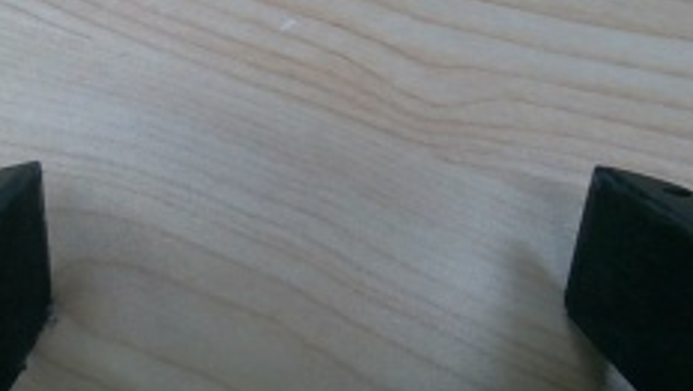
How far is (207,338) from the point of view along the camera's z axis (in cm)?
10.7

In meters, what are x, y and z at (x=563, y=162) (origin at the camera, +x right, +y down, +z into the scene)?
(0.039, -0.006, 0.126)

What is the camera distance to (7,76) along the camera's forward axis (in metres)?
0.115

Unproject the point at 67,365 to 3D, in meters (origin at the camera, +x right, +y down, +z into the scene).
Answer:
(-0.046, 0.028, 0.101)

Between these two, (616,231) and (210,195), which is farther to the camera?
(210,195)

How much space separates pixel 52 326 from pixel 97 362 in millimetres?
10

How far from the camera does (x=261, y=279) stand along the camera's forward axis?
0.111 meters

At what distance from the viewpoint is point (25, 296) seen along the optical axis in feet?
0.264

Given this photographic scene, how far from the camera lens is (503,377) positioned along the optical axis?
0.360ft

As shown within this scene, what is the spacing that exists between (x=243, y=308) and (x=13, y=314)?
40mm

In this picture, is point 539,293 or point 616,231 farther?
point 539,293

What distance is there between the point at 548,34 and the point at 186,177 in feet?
0.256

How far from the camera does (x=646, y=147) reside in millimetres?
129

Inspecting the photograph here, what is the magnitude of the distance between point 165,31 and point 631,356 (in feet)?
0.313

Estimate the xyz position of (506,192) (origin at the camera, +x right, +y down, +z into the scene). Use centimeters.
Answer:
(2.8, -0.1, 12.2)

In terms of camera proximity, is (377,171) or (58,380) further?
(377,171)

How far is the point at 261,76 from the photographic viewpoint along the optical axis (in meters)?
0.122

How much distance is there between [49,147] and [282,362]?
56mm

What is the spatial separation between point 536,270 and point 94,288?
75mm

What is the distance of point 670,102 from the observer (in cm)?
13.4

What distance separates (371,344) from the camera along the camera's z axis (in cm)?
11.0
